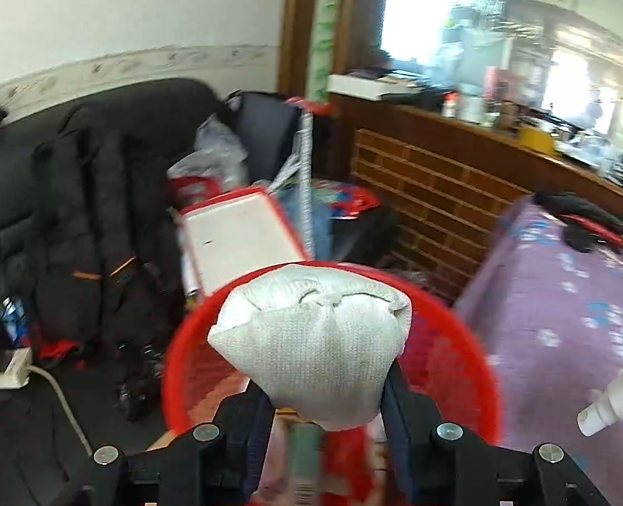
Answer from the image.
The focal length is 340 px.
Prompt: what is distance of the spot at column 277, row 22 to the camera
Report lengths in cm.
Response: Roughly 131.2 cm from the viewpoint.

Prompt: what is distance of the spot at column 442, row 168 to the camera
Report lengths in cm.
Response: Roughly 91.2 cm from the viewpoint.

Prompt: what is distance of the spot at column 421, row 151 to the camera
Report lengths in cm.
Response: Roughly 94.0 cm from the viewpoint.

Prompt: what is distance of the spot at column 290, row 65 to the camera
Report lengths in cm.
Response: Roughly 118.1 cm from the viewpoint.

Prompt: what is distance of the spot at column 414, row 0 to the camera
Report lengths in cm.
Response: Roughly 94.0 cm from the viewpoint.

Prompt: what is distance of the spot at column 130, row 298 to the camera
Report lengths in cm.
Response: Roughly 59.4 cm from the viewpoint.

